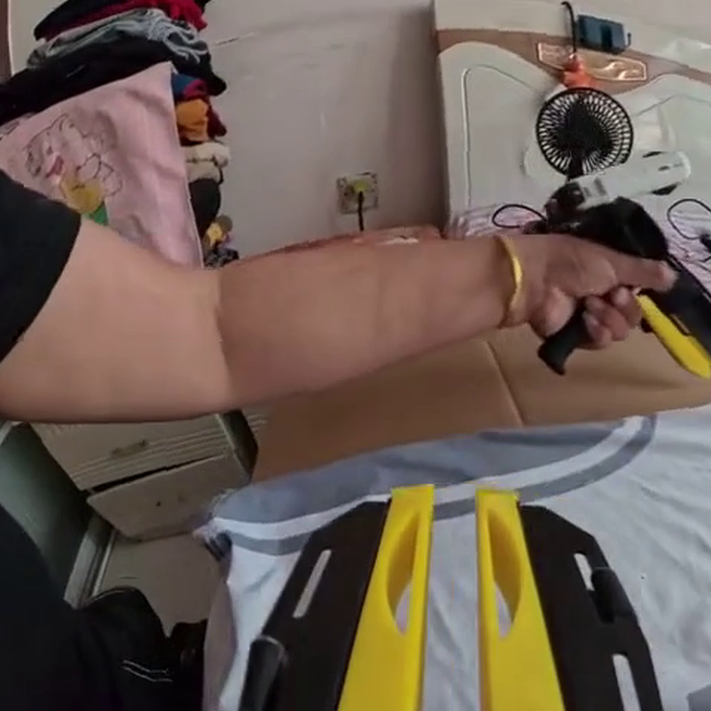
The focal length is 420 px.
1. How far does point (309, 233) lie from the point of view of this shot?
Approximately 1300 mm.
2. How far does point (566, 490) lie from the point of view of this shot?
Approximately 286 mm.
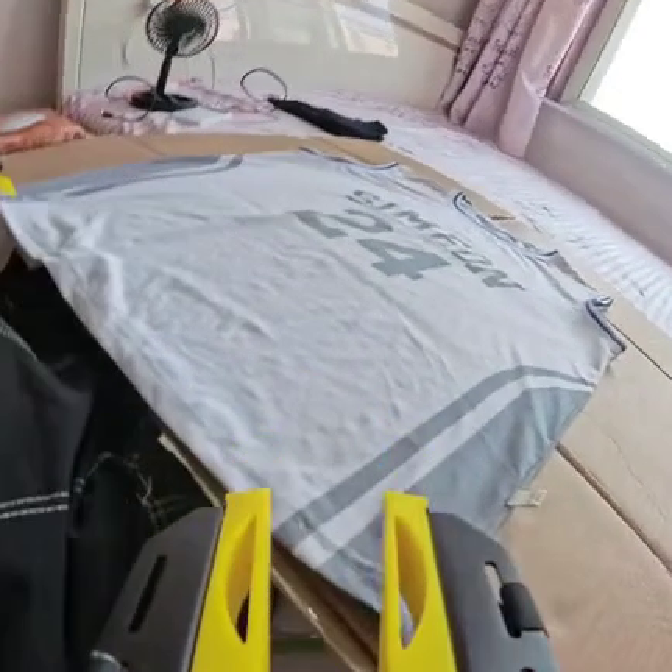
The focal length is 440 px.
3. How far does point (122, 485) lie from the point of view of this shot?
Approximately 258 mm.
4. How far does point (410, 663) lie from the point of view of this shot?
Approximately 58 mm.
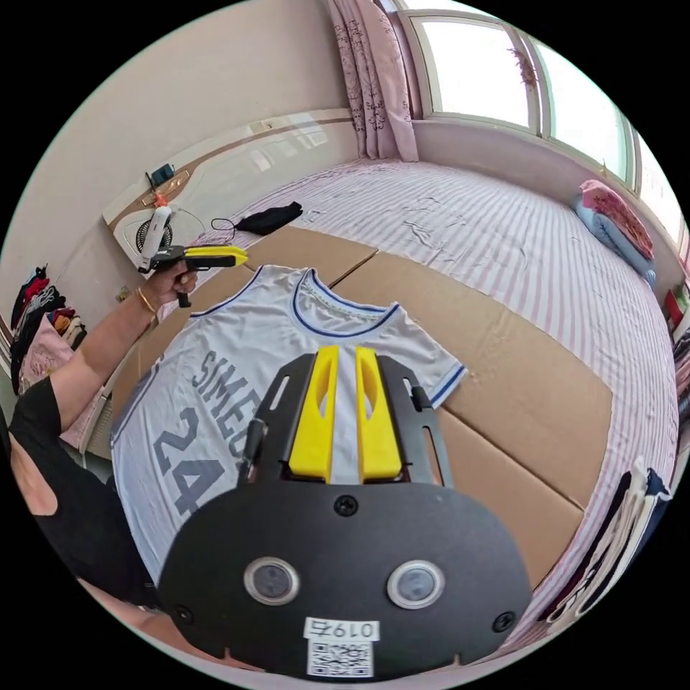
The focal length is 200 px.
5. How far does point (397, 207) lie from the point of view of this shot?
Approximately 722 mm.
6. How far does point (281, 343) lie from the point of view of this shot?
Approximately 385 mm.
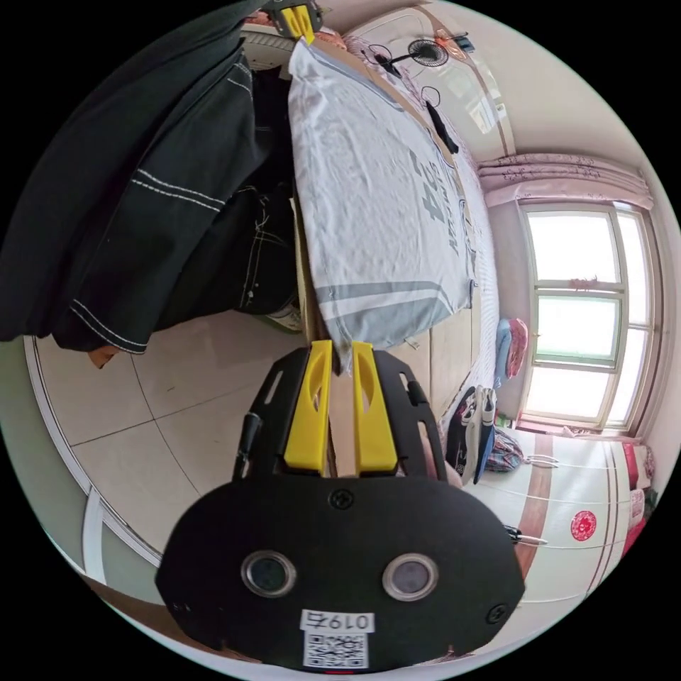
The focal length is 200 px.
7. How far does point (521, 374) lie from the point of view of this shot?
Approximately 1794 mm.
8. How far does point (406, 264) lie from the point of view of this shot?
Approximately 308 mm.
